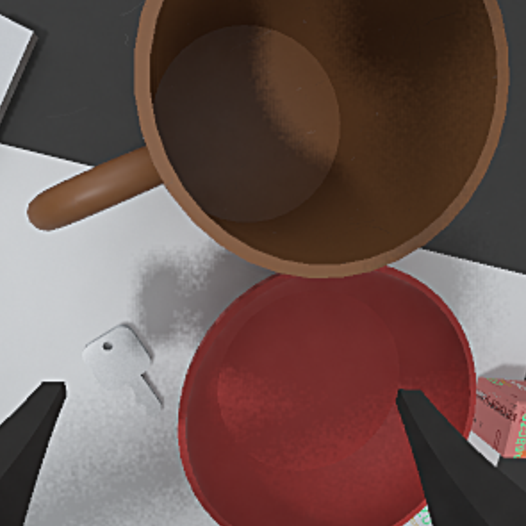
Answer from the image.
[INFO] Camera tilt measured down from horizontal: 71 degrees
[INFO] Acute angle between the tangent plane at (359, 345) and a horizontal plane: 0 degrees
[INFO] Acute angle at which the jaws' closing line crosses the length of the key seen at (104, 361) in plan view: 59 degrees
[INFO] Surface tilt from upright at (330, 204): 0 degrees
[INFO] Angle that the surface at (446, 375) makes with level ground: 65 degrees
